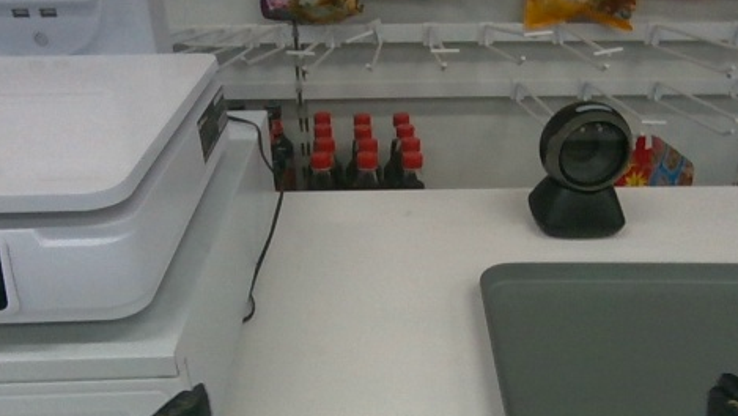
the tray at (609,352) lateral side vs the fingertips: right
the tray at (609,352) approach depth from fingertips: 0.321m
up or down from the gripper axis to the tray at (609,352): down
